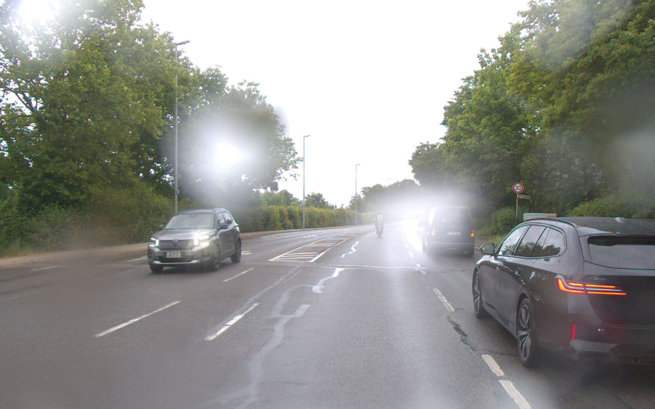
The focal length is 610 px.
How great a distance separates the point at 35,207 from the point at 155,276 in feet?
41.1

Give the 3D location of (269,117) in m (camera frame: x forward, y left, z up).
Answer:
(54.57, 5.16, 7.43)

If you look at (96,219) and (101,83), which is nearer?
(101,83)

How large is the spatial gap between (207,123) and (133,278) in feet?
89.8

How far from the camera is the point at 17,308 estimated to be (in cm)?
1018

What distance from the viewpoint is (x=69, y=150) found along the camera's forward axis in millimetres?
25993

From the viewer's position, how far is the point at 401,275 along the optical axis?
15124 millimetres

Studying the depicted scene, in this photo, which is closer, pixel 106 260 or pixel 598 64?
pixel 598 64

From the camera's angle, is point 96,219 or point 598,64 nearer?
point 598,64

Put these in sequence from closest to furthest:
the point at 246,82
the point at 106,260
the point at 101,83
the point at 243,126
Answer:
the point at 106,260 → the point at 101,83 → the point at 243,126 → the point at 246,82

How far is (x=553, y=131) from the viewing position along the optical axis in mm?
18215

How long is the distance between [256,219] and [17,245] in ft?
103

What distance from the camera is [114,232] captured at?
90.6ft

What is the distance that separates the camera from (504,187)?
36.8 m

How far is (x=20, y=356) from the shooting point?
6.45m

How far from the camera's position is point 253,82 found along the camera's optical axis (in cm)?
5750

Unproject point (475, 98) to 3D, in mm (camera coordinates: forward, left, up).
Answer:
(38263, -9335, 6420)

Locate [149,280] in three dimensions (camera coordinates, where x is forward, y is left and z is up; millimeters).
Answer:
(13846, 4041, -1644)

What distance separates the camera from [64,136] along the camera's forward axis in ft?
84.8

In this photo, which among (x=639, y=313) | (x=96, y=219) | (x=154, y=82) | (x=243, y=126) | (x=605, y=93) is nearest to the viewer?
(x=639, y=313)

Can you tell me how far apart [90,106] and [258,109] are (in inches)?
1002

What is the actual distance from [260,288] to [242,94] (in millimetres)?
41075

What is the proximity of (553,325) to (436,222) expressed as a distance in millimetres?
17114
